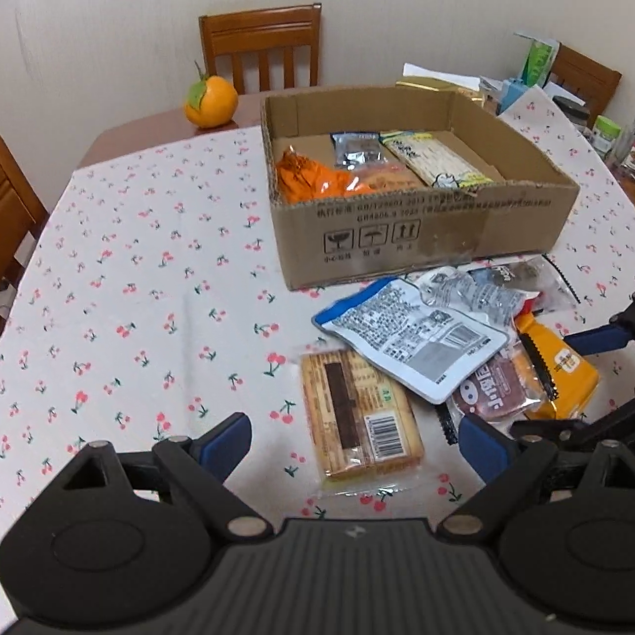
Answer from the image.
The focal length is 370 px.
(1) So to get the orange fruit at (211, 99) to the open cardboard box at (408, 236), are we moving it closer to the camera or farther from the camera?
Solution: closer
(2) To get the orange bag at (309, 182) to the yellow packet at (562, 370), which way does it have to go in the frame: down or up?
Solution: down
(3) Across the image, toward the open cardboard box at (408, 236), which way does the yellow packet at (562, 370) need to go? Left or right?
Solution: left
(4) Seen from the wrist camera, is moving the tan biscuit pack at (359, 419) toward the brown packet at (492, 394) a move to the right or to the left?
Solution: right
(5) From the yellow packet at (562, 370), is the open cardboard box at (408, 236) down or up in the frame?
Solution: up
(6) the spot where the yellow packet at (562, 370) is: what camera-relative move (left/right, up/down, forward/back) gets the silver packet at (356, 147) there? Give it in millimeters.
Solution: 131 right, then 215 down, then 140 back
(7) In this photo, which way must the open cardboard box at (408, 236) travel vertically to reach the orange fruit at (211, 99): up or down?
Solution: up
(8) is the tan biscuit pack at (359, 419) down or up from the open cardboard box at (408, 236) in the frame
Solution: down
